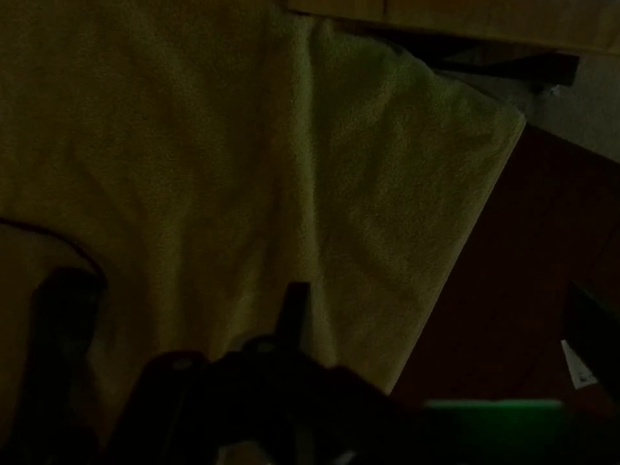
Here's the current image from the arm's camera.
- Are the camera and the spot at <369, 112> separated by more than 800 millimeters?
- No
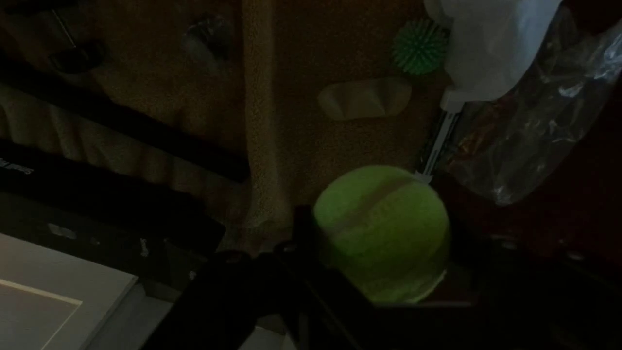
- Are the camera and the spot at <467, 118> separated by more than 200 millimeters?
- Yes
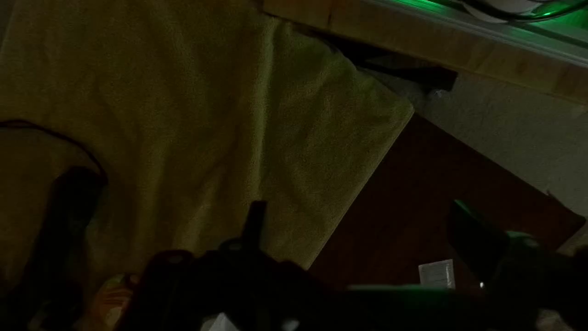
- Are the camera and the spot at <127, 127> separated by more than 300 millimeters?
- Yes
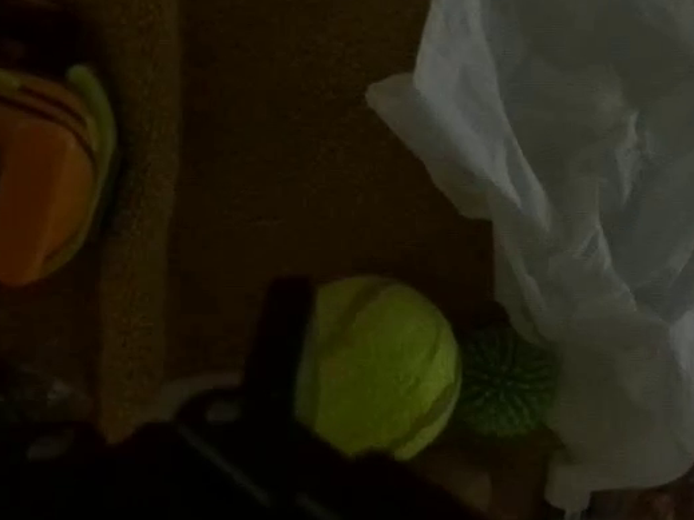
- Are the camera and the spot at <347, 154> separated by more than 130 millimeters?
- Yes
